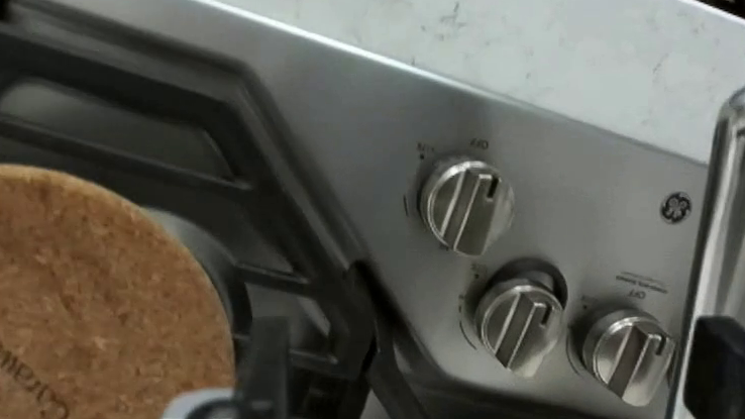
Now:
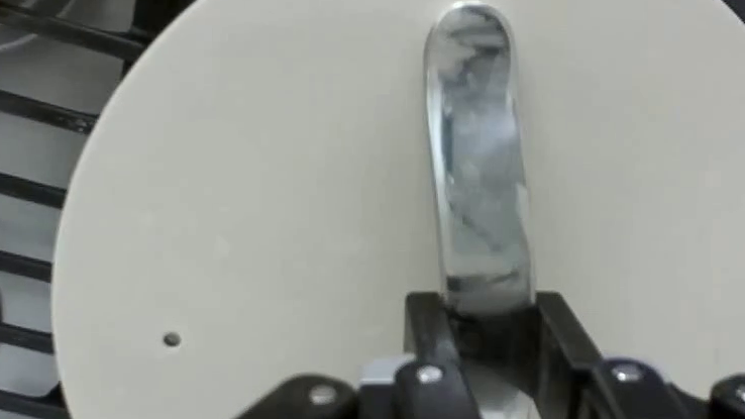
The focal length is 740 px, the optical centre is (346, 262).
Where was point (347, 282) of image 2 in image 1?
out of view
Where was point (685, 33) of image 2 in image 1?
out of view
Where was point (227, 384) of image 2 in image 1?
out of view
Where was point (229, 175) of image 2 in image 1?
out of view
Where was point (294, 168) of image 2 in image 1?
out of view
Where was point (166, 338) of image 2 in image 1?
out of view
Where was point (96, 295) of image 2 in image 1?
out of view
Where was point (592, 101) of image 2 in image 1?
out of view
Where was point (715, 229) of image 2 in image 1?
out of view
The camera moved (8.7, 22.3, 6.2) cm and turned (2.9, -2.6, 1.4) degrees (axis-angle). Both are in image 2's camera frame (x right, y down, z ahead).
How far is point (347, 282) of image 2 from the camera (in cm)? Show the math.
Same point in image 1: out of view, so can't triangulate
Depth ≈ 18.1 cm
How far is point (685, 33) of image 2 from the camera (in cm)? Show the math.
Same point in image 1: out of view, so can't triangulate
Depth ≈ 16.7 cm
